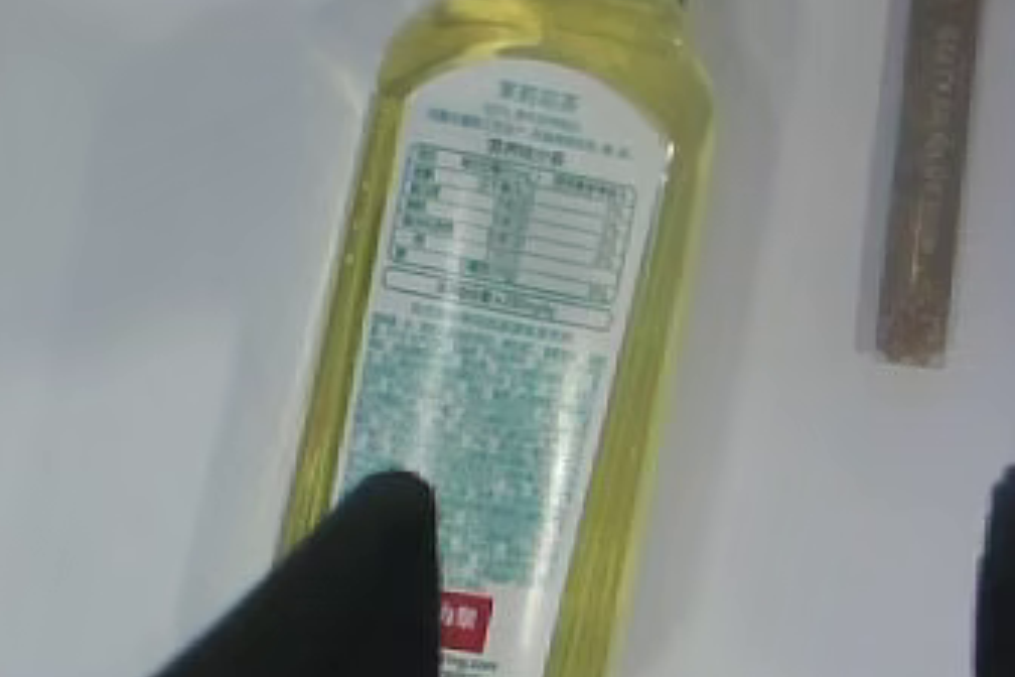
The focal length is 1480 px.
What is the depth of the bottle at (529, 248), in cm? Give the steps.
Actual span ≈ 5.8 cm
Endpoints: (346, 213), (687, 278)
Span in the image = √((687 − 346)² + (278 − 213)²) = 347 px
Distance from the camera = focal length × actual span / span in the image = 1480 × 5.8 / 347 = 24.7 cm
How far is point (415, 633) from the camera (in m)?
0.110
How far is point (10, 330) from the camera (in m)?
0.295
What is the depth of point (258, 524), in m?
0.297
